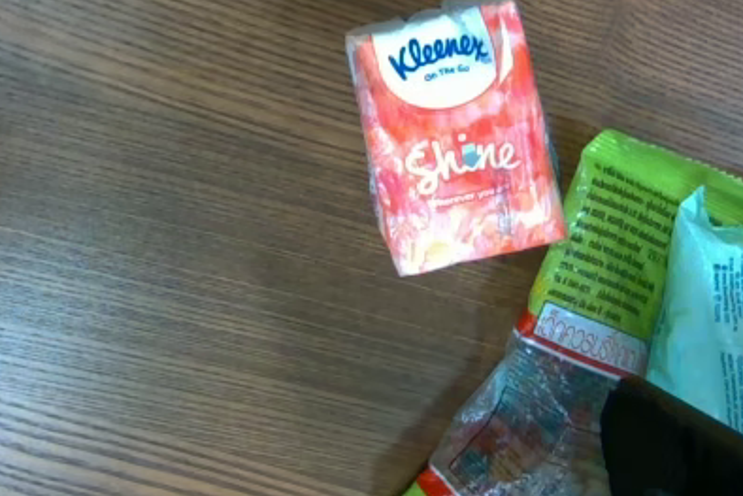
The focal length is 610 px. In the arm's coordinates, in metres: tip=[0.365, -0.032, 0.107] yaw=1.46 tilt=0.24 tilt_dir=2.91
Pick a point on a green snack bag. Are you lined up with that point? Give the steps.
Green snack bag: pixel (511, 478)
Where the gripper would land: (289, 216)
Error right in the image ~ 0.078 m
Error up in the image ~ -0.089 m
Image right, in the arm's axes = (cos(yaw), sin(yaw)) = (cos(1.46), sin(1.46)) = (0.111, 0.994)
Image up, in the arm's axes = (-sin(yaw), cos(yaw)) = (-0.994, 0.111)
Move = error right * image right + error up * image up = 0.078 * (0.111, 0.994) + (-0.089) * (-0.994, 0.111) = (0.097, 0.068) m
Goal = tip + move = (0.365, -0.032) + (0.097, 0.068) = (0.462, 0.036) m
Length of the move = sqrt(0.097**2 + 0.068**2) = 0.118 m
Lined up (within 0.02 m)? 0.118 >= 0.02, so no
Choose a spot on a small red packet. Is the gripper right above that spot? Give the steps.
Small red packet: pixel (464, 193)
Where the gripper would land: (289, 216)
Error right in the image ~ 0.051 m
Error up in the image ~ 0.016 m
Image right, in the arm's axes = (cos(yaw), sin(yaw)) = (cos(1.46), sin(1.46)) = (0.111, 0.994)
Image up, in the arm's axes = (-sin(yaw), cos(yaw)) = (-0.994, 0.111)
Move = error right * image right + error up * image up = 0.051 * (0.111, 0.994) + 0.016 * (-0.994, 0.111) = (-0.010, 0.052) m
Goal = tip + move = (0.365, -0.032) + (-0.010, 0.052) = (0.355, 0.020) m
Length of the move = sqrt((-0.010)**2 + 0.052**2) = 0.053 m
Lined up (within 0.02 m)? 0.053 >= 0.02, so no
